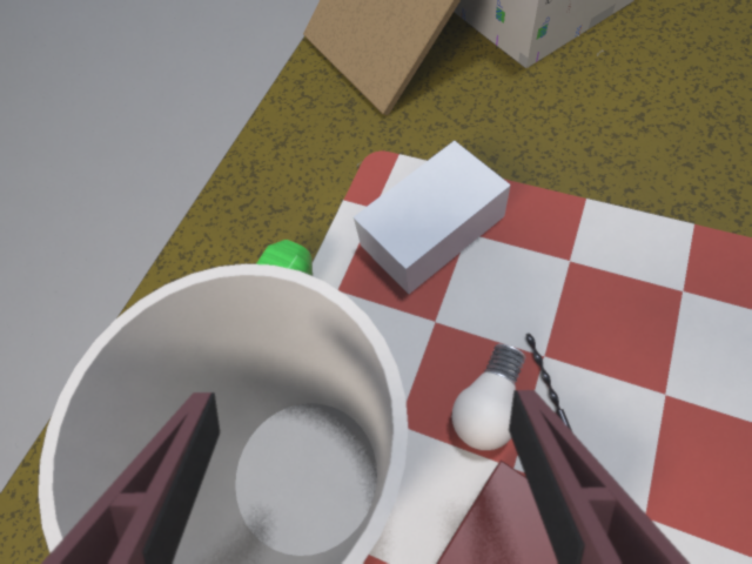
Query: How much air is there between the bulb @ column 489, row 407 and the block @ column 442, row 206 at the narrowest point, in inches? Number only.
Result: 1.6
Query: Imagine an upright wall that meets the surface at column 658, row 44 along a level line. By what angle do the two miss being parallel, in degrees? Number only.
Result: 90
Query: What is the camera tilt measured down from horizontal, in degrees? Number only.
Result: 63
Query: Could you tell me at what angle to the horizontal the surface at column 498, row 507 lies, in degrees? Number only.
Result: 0
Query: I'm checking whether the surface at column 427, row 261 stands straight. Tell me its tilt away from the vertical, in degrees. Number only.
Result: 0
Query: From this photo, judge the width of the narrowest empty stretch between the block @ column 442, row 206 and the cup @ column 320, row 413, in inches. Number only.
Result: 1.9
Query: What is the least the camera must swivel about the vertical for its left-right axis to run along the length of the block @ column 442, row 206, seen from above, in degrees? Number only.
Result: 40
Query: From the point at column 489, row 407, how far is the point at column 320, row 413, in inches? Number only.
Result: 2.5
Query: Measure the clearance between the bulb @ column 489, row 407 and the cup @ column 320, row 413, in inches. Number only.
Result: 1.0
